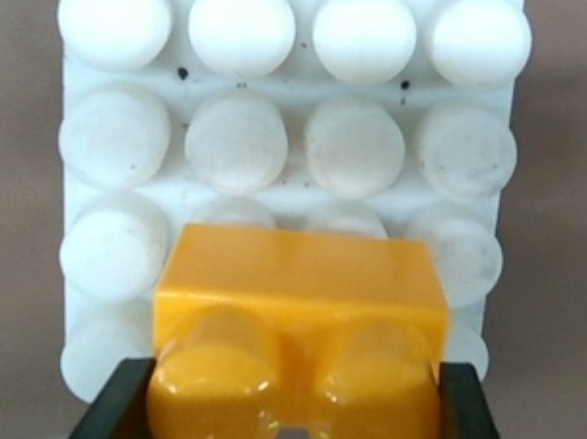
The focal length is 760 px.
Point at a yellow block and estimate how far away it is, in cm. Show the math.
Location: (306, 329)
Opposite edges: (154, 341), (439, 359)
Apparent span = √((439 - 154)² + (359 - 341)²) = 286 px
Physical span ≈ 6.0 cm
Depth = focal length × physical span / apparent span = 760 × 6.0 / 286 = 15.9 cm
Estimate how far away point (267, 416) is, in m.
0.145
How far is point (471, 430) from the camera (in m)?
0.129
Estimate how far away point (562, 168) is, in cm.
24.0
